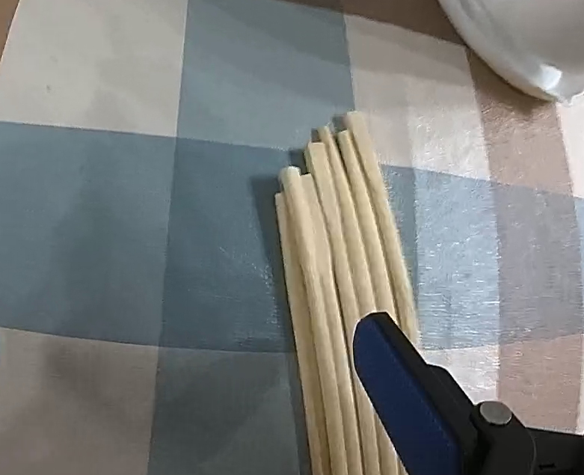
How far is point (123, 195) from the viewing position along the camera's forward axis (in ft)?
0.420

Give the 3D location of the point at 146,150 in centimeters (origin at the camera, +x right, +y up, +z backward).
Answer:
(-4.3, 2.6, -13.3)

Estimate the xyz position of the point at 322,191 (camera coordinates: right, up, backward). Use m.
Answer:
(0.010, 0.014, -0.146)

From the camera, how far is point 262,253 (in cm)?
13.9

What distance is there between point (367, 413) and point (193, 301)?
2.56 inches

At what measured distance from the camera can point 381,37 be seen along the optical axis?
174mm

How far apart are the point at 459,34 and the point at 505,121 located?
0.147 ft

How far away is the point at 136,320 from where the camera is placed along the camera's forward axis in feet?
0.403

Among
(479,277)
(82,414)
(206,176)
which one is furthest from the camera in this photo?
(479,277)

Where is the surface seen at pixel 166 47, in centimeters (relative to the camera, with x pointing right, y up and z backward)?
(-4.0, 6.4, -14.2)

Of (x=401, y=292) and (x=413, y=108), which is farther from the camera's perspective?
(x=413, y=108)

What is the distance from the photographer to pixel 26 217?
0.117 m

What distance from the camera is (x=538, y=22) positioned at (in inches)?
5.96

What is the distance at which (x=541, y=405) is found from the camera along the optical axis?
0.167 meters

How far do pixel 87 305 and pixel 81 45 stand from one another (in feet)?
0.283

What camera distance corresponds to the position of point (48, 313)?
11.5 centimetres

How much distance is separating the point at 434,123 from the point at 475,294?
66 mm

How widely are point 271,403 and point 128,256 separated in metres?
0.060

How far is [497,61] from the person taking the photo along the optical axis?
0.179 m

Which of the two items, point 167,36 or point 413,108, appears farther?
point 413,108

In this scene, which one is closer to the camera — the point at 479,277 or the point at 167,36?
the point at 167,36

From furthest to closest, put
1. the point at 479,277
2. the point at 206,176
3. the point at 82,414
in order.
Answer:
the point at 479,277, the point at 206,176, the point at 82,414

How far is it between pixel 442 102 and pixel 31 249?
160mm
